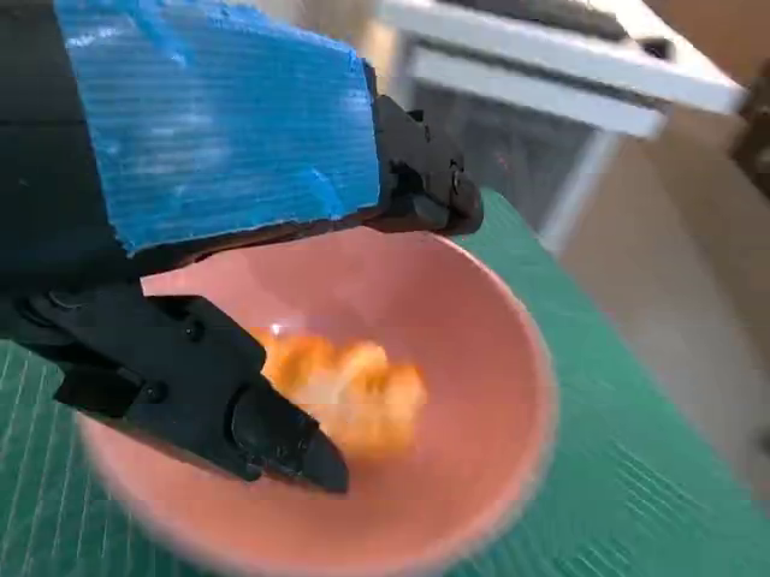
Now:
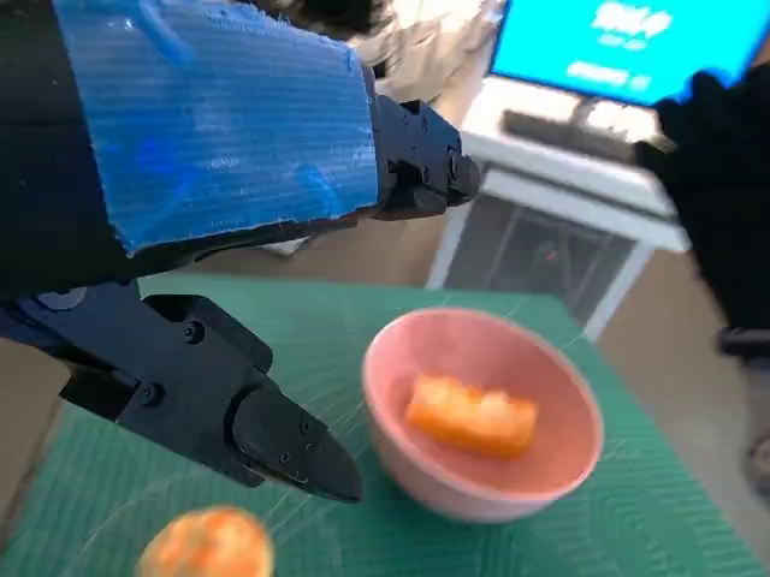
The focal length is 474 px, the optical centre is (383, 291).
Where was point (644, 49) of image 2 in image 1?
out of view
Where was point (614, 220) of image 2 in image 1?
[574, 105]
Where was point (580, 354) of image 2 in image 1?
[536, 266]
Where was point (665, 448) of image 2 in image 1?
[655, 387]
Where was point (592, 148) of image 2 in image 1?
[546, 15]
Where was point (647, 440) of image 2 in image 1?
[630, 378]
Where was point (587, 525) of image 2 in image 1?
[549, 528]
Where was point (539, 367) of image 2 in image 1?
[467, 291]
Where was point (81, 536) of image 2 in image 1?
out of view
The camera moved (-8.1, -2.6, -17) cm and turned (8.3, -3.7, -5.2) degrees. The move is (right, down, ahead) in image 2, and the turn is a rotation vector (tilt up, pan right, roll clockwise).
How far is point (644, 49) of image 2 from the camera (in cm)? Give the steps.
Match in image 1: out of view, so can't triangulate
Estimated depth ≈ 108.8 cm
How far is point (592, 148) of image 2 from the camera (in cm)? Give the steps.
Match in image 1: (546, 15)
Lens distortion: small
Without the rotation = (546, 15) rotated by (-8.3, 3.7, 5.2) degrees = (589, 111)
Parallax in y = 111 − 148 = -37 px
Pixels from centre = 111 − 291 = -180 px
Depth = (focal length × move down − pixels from centre × move ahead) ÷ parallax = (474 × (-2.6) − (-180) × (-17)) ÷ (-37) = (-1232.4 − 3060) ÷ (-37) = -4292.4 ÷ (-37) = 116.0 cm
